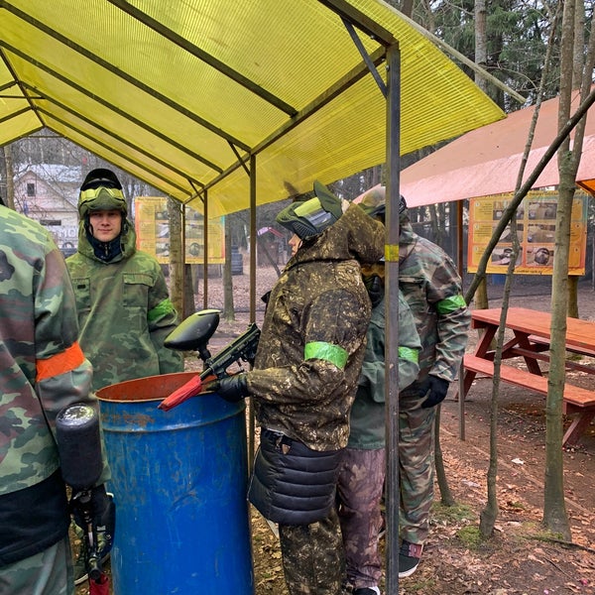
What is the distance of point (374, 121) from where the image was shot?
8.39 feet

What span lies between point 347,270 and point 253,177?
1951 millimetres

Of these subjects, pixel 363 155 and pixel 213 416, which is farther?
pixel 363 155

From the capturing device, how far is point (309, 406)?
2.02m

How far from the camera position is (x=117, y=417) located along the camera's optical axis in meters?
2.09

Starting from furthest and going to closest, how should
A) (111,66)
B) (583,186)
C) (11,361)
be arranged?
(583,186), (111,66), (11,361)

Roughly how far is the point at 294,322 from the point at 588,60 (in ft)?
8.44

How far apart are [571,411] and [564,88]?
113 inches

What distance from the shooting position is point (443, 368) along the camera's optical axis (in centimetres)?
295

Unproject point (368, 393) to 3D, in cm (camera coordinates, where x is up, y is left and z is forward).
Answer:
(-44, -32, 244)

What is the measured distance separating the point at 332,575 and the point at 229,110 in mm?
2731

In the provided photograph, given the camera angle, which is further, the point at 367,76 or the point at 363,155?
the point at 363,155

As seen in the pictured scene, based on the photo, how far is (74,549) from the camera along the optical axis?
3182mm

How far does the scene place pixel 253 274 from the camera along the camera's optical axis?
410 cm

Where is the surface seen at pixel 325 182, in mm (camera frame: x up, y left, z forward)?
(770, -190, 3594)

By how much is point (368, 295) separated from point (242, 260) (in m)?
27.6

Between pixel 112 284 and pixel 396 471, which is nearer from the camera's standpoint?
pixel 396 471

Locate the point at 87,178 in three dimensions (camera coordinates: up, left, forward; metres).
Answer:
(0.71, 1.26, 3.21)

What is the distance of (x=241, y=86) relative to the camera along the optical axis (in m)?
3.04

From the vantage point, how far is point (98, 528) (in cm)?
166

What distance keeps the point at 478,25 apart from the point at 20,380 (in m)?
9.21

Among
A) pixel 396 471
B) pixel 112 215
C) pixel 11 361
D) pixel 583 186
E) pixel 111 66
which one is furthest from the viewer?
pixel 583 186

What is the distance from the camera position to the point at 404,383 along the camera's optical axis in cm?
249
